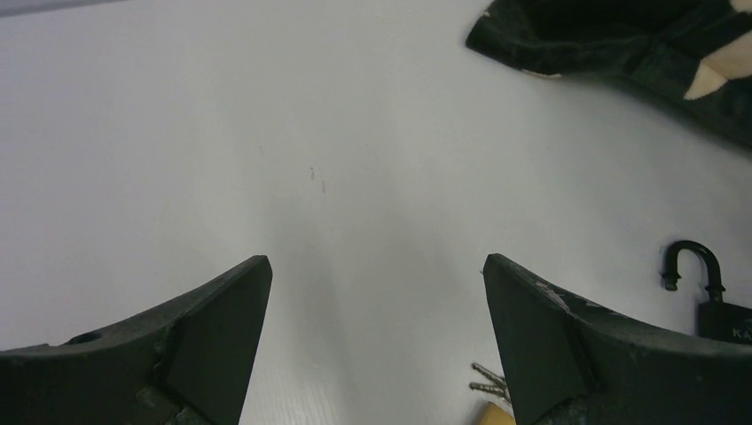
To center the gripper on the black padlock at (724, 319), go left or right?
right

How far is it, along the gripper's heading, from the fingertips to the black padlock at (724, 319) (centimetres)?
4.0 centimetres

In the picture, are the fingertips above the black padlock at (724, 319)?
yes

